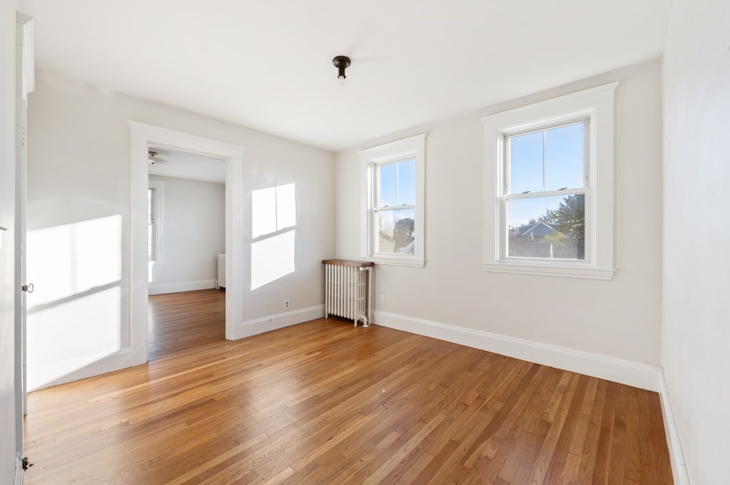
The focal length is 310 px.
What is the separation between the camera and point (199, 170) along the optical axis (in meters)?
6.45

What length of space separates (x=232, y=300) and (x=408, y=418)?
8.49ft

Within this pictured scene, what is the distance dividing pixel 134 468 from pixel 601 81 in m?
4.31

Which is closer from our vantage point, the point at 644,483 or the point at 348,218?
the point at 644,483

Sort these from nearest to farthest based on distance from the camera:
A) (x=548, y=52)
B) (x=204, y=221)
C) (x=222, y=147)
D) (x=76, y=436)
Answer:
(x=76, y=436)
(x=548, y=52)
(x=222, y=147)
(x=204, y=221)

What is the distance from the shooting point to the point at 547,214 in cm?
306

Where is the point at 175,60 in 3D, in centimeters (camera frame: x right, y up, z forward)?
(-150, 145, 246)

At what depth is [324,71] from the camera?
2.63 meters

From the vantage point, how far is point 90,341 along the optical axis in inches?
109

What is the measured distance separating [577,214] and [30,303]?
4762 mm

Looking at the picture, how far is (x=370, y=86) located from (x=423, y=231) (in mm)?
1795

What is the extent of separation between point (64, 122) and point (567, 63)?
4.26 metres

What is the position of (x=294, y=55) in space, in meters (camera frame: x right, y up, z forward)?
(-0.55, 1.45, 2.41)

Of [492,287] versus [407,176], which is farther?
[407,176]

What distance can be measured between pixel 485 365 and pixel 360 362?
3.96 feet

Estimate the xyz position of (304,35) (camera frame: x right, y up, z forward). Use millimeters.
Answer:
(-424, 1456, 2180)

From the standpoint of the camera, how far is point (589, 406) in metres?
2.26

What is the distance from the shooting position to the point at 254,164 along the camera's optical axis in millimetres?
4012

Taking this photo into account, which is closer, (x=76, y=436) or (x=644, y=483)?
(x=644, y=483)

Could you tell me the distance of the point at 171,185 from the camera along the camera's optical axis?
7129 mm

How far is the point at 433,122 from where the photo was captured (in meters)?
3.79

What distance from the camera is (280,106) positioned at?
332 cm

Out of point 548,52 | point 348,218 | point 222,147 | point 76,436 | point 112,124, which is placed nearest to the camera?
point 76,436
